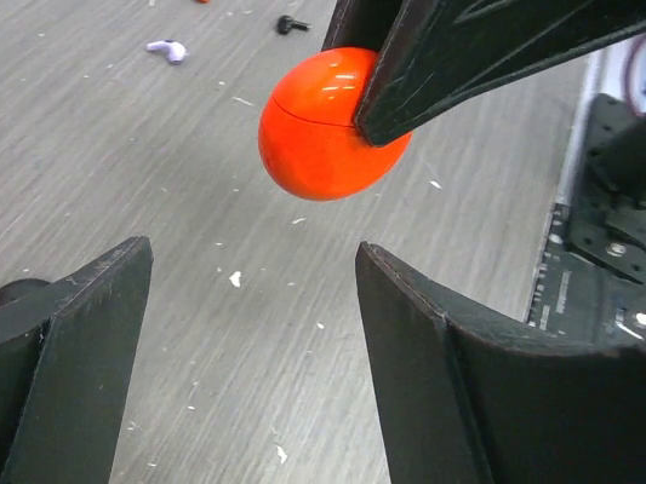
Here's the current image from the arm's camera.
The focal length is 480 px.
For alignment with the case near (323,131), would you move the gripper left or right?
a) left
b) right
b)

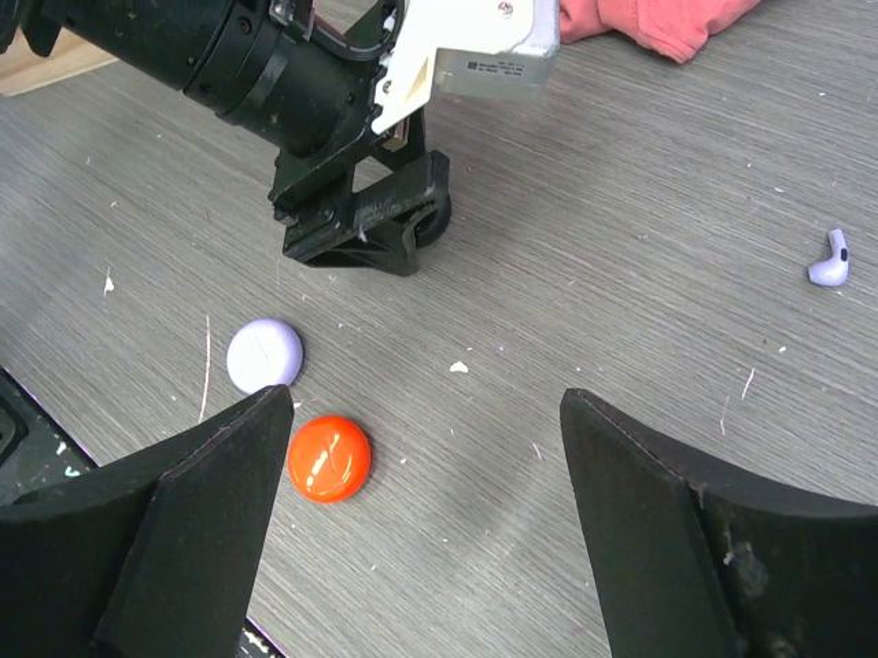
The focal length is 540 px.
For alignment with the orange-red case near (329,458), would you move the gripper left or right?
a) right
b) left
b)

